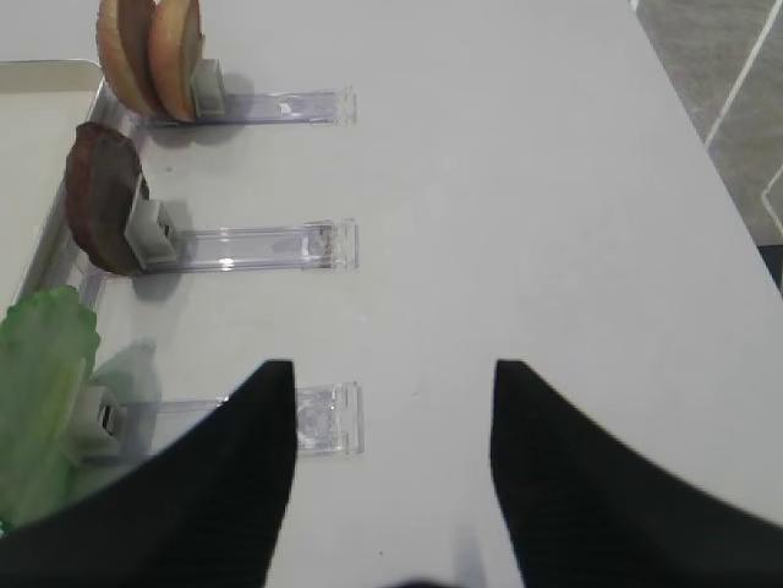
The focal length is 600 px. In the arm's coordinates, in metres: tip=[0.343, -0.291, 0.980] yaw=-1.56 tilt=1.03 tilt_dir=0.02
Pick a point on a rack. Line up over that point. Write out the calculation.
Rack: at (321, 420)
Going straight down, the gripper lands: below the image
Offset right in the image: about -0.043 m
Offset up in the image: about 0.084 m
Image right, in the arm's axes = (cos(yaw), sin(yaw)) = (cos(-1.56), sin(-1.56)) = (0.011, -1.000)
Image up, in the arm's axes = (-sin(yaw), cos(yaw)) = (1.000, 0.011)
Move = offset right * image right + offset up * image up = -0.043 * (0.011, -1.000) + 0.084 * (1.000, 0.011) = (0.084, 0.044) m
New position = tip + move = (0.343, -0.291) + (0.084, 0.044) = (0.427, -0.247) m
Distance to move = sqrt(0.084^2 + 0.044^2) = 0.095 m
Lined up to begin with (within 0.02 m)? 0.095 >= 0.02, so no
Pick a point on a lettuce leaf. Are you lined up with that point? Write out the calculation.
Lettuce leaf: at (43, 391)
Going straight down, the gripper lands: below the image
Offset right in the image: about -0.161 m
Offset up in the image: about 0.071 m
Image right, in the arm's axes = (cos(yaw), sin(yaw)) = (cos(-1.56), sin(-1.56)) = (0.011, -1.000)
Image up, in the arm's axes = (-sin(yaw), cos(yaw)) = (1.000, 0.011)
Move = offset right * image right + offset up * image up = -0.161 * (0.011, -1.000) + 0.071 * (1.000, 0.011) = (0.069, 0.162) m
New position = tip + move = (0.343, -0.291) + (0.069, 0.162) = (0.412, -0.129) m
Distance to move = sqrt(0.069^2 + 0.162^2) = 0.176 m
Lined up (within 0.02 m)? 0.176 >= 0.02, so no
